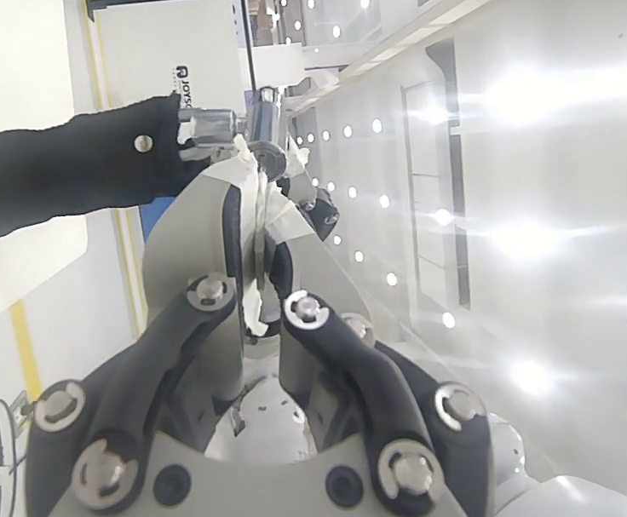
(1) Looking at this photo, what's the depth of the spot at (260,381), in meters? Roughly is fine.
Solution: Roughly 0.34 m.
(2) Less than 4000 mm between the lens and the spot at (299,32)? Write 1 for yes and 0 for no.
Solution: 0
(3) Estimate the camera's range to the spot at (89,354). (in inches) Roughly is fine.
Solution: It's roughly 85 in from the lens.
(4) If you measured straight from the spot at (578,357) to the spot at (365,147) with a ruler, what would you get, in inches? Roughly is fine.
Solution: Straight line: 166 in.
